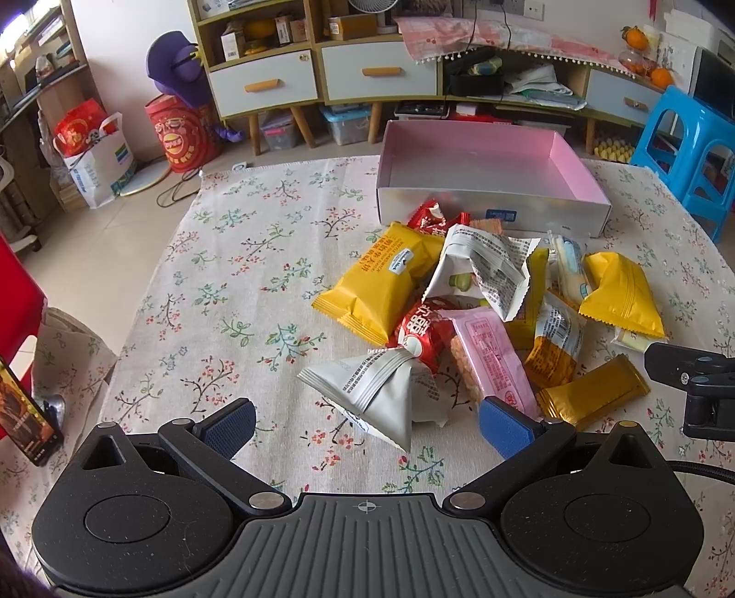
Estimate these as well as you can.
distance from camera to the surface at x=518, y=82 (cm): 89.5
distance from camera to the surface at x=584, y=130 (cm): 105.1
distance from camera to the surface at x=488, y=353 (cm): 21.4
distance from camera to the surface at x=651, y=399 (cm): 20.3
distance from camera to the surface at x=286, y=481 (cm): 20.7
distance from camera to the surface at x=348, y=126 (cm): 110.6
